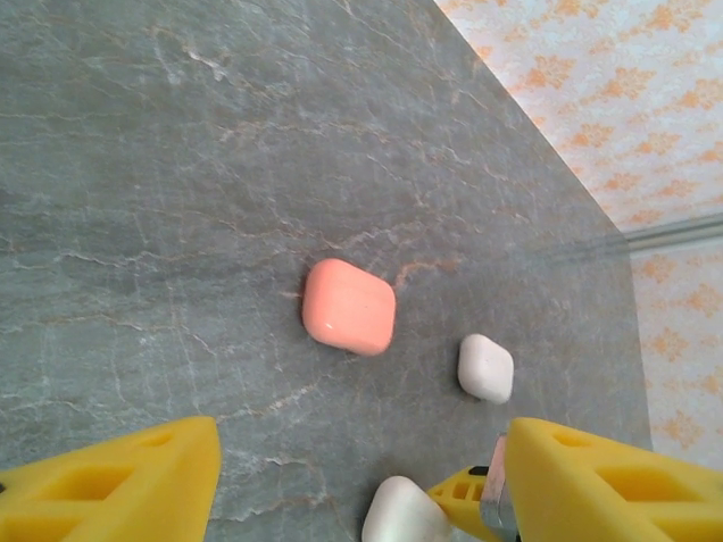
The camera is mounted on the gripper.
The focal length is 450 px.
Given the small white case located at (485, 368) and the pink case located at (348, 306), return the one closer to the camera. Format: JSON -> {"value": "pink case"}
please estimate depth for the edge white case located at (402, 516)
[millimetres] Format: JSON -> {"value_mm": 230}
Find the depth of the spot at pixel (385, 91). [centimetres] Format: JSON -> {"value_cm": 32}
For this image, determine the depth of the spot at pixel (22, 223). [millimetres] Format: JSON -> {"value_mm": 150}
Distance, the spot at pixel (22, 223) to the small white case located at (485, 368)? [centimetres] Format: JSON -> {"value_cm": 28}
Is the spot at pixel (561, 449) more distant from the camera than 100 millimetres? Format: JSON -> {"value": false}
